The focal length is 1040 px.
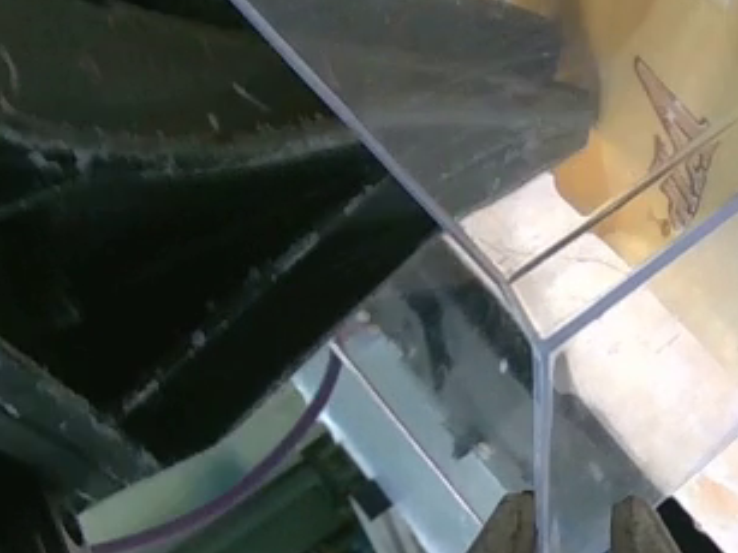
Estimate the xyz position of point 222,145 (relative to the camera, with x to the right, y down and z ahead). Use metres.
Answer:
(-0.014, -0.013, 0.109)

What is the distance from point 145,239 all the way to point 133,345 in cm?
1.6

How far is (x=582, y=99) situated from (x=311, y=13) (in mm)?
45

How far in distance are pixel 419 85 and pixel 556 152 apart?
0.086ft

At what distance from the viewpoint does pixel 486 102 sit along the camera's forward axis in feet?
0.480

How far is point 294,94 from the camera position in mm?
122

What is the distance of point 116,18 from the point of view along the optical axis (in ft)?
0.356

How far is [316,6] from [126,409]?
5.3 cm

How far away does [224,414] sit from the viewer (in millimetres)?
142

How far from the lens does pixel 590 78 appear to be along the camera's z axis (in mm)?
153

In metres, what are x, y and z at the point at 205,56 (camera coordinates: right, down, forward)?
(-0.016, -0.022, 0.114)

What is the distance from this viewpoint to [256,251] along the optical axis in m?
0.134

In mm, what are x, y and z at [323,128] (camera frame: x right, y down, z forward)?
(-4, -16, 123)

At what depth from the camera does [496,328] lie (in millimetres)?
331

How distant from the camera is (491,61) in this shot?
149mm

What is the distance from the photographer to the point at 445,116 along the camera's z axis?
14.1cm
